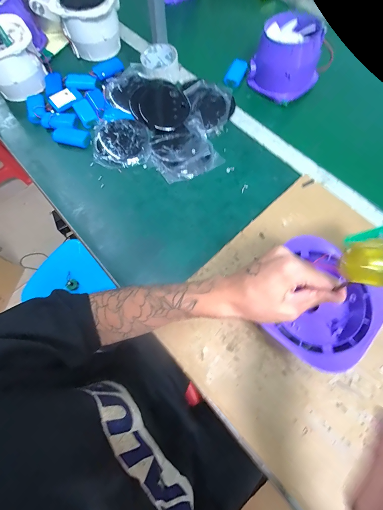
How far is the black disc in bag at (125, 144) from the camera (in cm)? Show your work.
Edges: (92, 143), (150, 143)
Actual size ≈ 11.5 cm
Apparent size = 150 - 92 = 58 px
Focal length ≈ 250 px
Distance from the camera = focal length × actual size / apparent size = 250 × 11.5 / 58 = 49.6 cm
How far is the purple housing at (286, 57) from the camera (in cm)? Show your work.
Edges: (286, 11), (286, 103)
Actual size ≈ 19.9 cm
Apparent size = 103 - 11 = 92 px
Distance from the camera = focal length × actual size / apparent size = 250 × 19.9 / 92 = 54.1 cm
